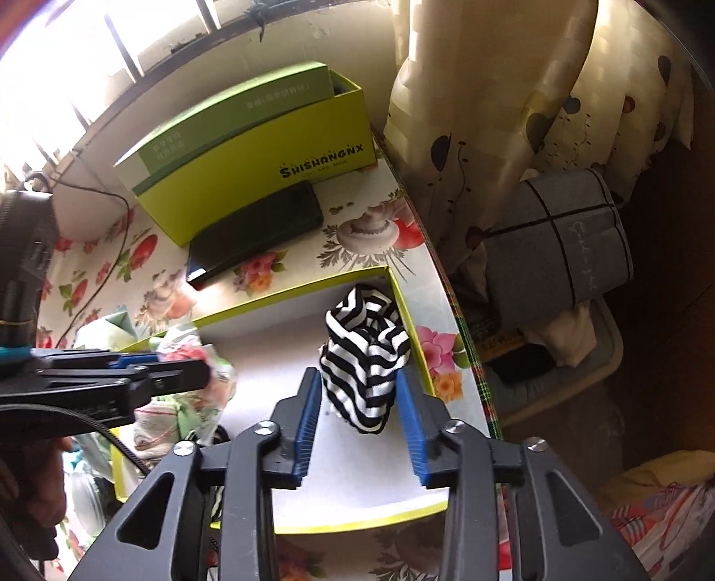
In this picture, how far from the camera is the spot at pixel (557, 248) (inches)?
13.9 inches from the camera.
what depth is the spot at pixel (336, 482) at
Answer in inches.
Approximately 5.9 inches.
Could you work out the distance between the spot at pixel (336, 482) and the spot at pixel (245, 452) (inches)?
Best guess: 4.5 inches.
